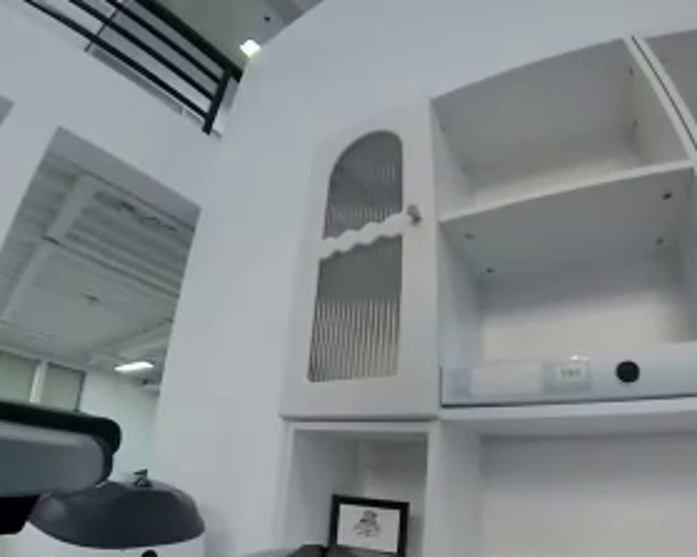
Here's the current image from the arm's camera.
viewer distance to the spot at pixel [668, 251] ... 578mm.
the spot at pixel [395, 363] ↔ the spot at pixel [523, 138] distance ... 614mm.
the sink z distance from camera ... Not in view.
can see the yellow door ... 0.
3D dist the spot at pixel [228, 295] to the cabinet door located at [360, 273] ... 856mm.
